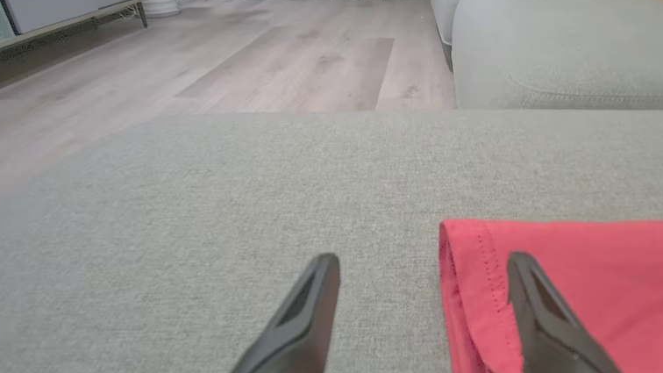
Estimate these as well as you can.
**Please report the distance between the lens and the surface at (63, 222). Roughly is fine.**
29 centimetres.

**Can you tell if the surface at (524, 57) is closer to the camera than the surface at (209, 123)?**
No.

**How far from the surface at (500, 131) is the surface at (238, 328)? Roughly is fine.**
24 centimetres.

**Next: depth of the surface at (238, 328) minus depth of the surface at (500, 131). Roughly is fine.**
-14 centimetres.

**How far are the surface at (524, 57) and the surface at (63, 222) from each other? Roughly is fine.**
60 centimetres.

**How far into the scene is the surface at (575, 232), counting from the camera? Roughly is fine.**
17 centimetres.

